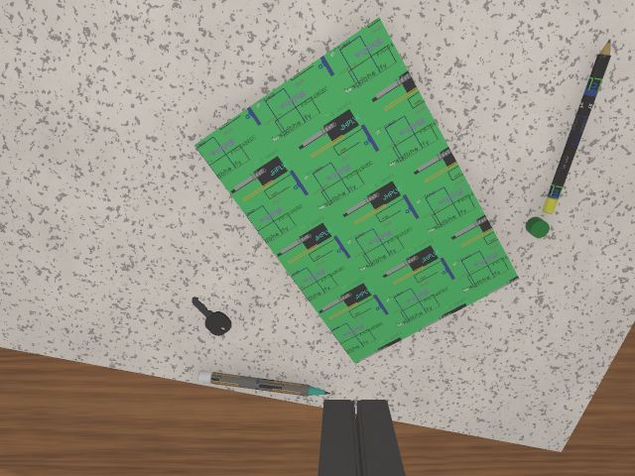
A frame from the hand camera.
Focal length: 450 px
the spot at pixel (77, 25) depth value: 0.33 m.
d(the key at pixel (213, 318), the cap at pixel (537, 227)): 0.29 m.
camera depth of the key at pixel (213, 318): 0.41 m.
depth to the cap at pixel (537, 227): 0.37 m.
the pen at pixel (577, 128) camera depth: 0.34 m.
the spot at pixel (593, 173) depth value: 0.36 m.
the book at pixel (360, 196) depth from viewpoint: 0.36 m.
